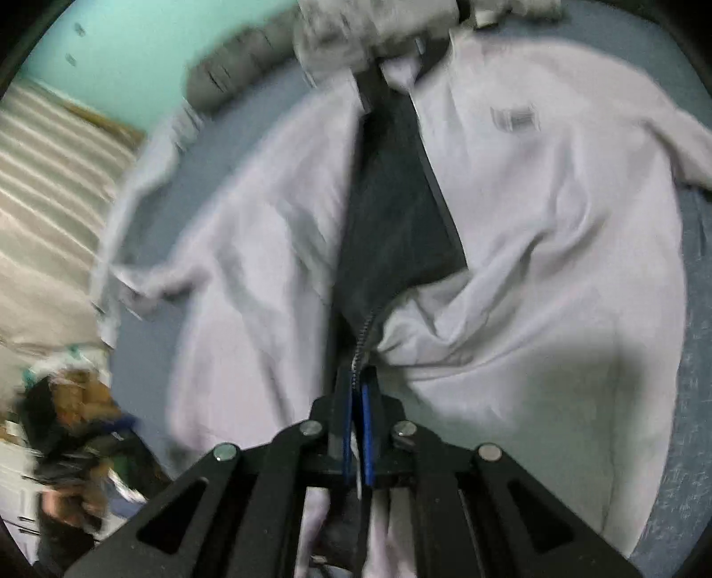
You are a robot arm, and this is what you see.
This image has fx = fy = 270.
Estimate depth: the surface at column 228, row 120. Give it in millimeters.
601
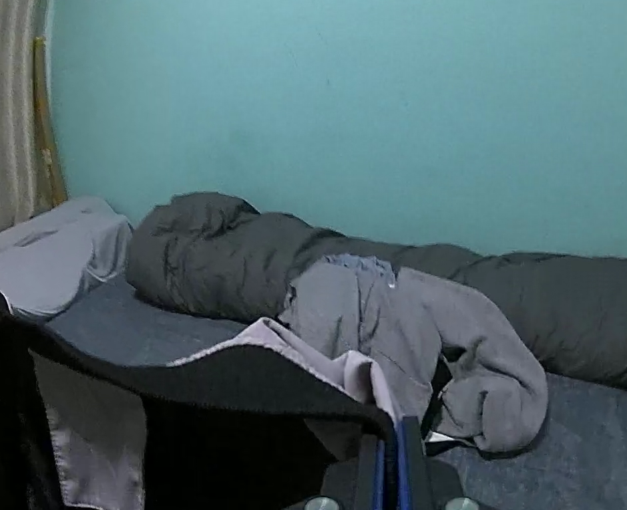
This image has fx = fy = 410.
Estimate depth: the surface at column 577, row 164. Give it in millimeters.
986
